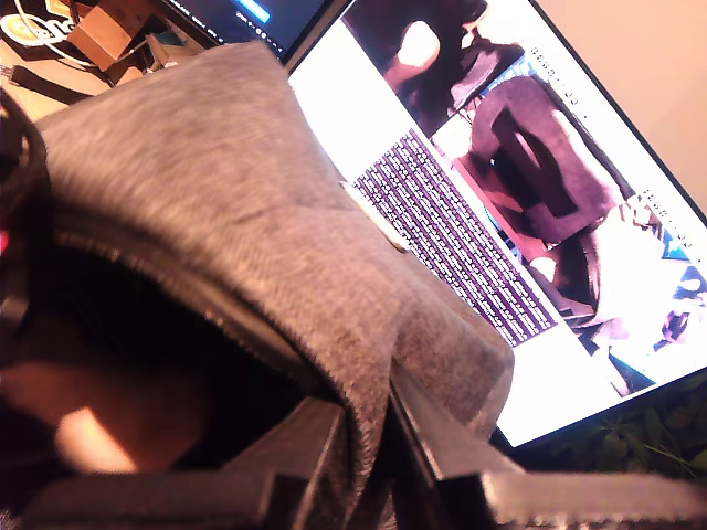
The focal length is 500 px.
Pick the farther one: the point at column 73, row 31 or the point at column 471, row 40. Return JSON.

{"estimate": "point at column 73, row 31"}

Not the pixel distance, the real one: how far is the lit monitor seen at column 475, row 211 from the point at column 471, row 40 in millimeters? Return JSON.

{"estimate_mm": 180}

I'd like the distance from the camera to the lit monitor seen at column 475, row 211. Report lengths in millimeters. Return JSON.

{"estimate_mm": 568}

